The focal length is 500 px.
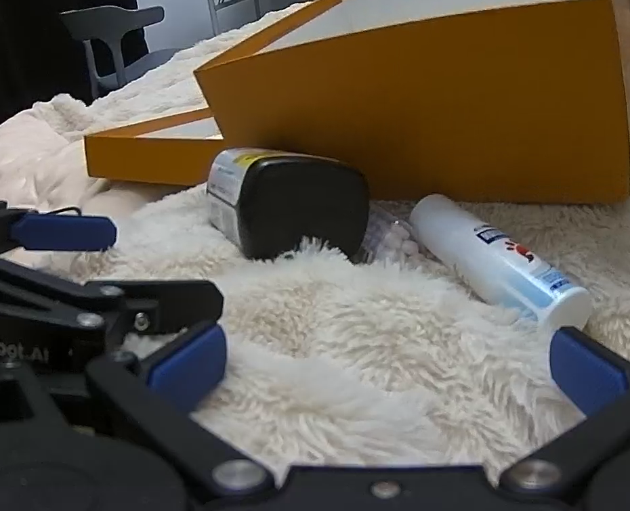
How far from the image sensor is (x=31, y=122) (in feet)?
2.39

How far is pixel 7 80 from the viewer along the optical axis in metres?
1.39

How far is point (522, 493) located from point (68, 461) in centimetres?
5.8

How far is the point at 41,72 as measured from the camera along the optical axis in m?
1.51

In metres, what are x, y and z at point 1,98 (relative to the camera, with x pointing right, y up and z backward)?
(-1.063, 0.479, -1.377)

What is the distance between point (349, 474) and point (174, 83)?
981mm

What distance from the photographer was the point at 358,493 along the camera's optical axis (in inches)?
2.12

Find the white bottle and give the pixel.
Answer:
(503,265)

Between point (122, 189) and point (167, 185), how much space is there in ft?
0.17

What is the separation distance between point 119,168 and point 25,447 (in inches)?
16.18

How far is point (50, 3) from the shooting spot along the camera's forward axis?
1.47 meters

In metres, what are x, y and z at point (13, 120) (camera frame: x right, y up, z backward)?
(-0.527, 0.214, -0.731)

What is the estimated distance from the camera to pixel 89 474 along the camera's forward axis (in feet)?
0.19

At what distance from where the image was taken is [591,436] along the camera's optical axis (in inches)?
2.31

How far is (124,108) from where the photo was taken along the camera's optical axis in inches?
32.43
